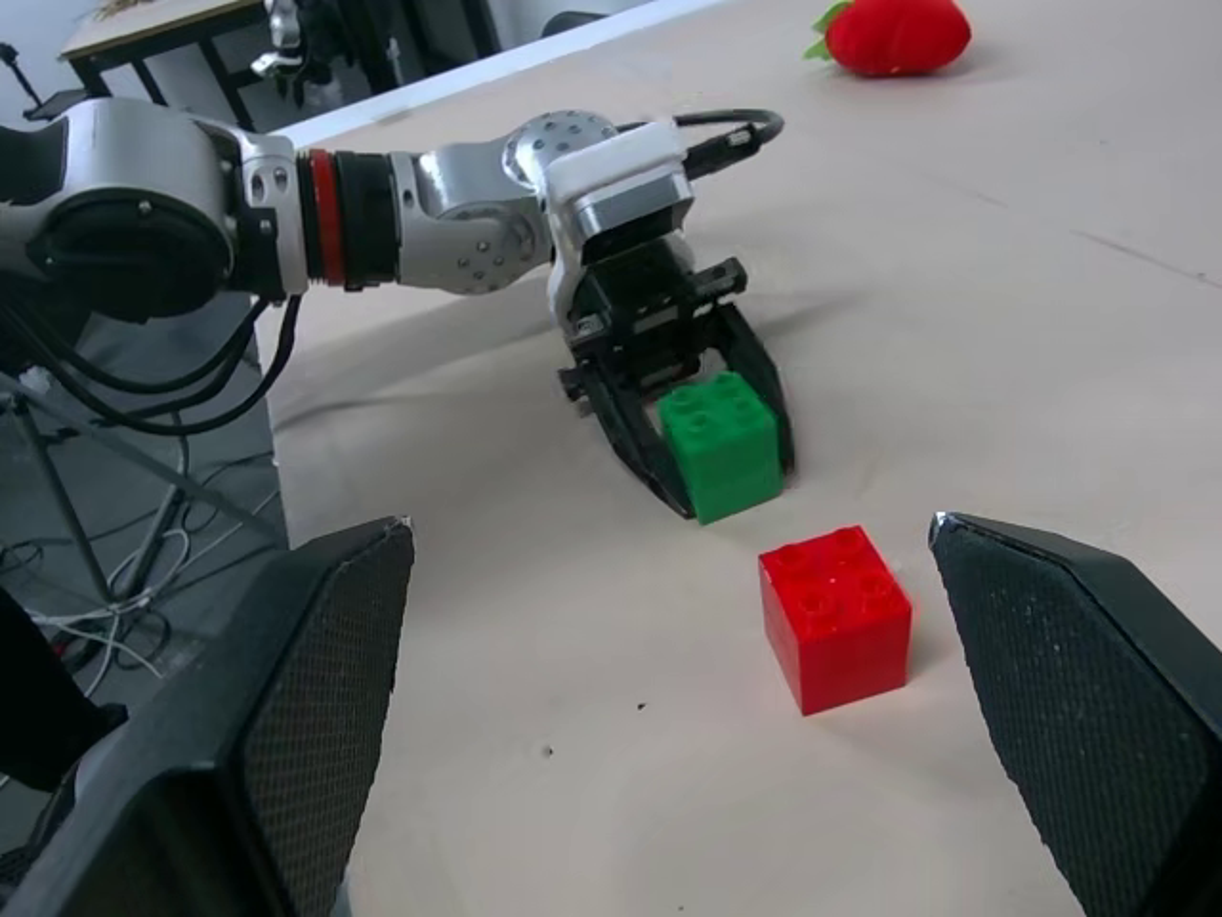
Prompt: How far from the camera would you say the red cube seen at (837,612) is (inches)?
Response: About 7.3 inches.

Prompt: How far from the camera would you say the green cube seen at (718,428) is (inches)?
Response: About 9.7 inches.

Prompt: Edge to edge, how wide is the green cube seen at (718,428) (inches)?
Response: About 1.3 inches.

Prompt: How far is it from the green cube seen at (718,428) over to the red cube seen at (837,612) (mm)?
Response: About 80 millimeters.

